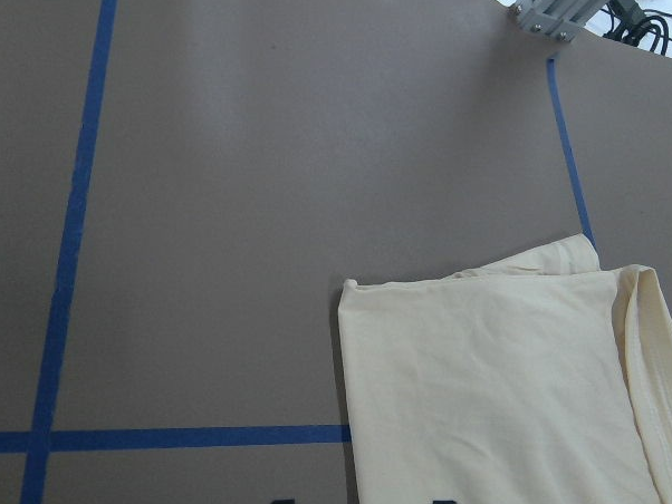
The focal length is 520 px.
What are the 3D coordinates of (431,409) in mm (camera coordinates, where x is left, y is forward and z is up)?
(-61, 334, -101)

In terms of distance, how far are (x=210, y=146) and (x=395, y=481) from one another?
244 millimetres

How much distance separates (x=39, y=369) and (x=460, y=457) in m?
0.250

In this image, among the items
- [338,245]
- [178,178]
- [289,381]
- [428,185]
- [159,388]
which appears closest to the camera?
[159,388]

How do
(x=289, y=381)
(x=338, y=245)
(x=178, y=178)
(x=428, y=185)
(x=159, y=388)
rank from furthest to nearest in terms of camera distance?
(x=428, y=185)
(x=338, y=245)
(x=178, y=178)
(x=289, y=381)
(x=159, y=388)

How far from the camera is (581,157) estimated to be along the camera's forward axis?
48.2cm

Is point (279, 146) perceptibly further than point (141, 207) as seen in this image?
Yes

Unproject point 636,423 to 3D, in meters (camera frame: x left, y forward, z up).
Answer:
(-0.222, 0.386, -0.127)

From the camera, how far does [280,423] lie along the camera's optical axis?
0.990 feet

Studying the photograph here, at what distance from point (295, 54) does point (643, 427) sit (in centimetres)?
38.5

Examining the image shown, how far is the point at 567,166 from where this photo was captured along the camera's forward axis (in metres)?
0.471

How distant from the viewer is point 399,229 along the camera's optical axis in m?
0.381

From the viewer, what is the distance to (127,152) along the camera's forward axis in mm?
329

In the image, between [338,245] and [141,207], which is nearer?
[141,207]

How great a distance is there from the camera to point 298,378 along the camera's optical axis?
1.032 ft

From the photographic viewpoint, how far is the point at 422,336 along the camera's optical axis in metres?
0.351

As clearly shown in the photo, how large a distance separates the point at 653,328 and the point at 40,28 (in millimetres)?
512

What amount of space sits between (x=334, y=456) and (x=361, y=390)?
0.042 m

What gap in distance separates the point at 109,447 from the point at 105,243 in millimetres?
114

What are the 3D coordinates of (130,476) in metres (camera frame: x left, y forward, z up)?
(0.106, 0.265, -0.116)

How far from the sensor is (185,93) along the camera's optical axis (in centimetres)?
35.9

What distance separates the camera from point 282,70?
0.396 m
